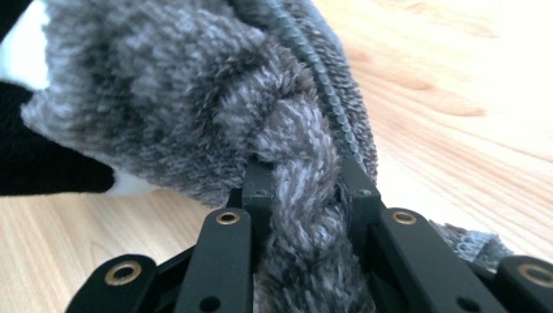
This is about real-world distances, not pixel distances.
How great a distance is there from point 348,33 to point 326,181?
0.179 meters

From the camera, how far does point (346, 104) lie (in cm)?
10.2

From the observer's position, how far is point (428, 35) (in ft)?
0.659

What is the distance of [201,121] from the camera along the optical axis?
84mm

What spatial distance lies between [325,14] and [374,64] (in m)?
0.068

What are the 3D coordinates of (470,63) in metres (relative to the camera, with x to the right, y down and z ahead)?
(0.127, -0.061, 0.184)

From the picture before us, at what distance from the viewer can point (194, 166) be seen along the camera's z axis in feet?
0.299

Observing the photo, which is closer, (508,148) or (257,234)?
(257,234)

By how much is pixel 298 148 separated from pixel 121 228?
16.4 cm

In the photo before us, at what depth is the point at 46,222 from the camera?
20.8cm

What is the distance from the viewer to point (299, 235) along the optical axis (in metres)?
0.072

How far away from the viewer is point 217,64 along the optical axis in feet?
0.249

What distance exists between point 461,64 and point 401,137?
0.068 meters

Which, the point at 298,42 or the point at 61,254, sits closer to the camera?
the point at 298,42

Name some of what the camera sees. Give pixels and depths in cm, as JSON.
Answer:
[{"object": "zip", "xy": [320, 78], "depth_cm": 9.5}, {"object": "fleece", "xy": [300, 215], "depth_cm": 7.4}]

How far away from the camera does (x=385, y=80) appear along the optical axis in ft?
0.634

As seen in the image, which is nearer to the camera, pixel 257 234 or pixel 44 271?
pixel 257 234

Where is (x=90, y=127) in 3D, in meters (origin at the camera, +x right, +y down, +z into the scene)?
(-0.049, -0.008, 0.074)
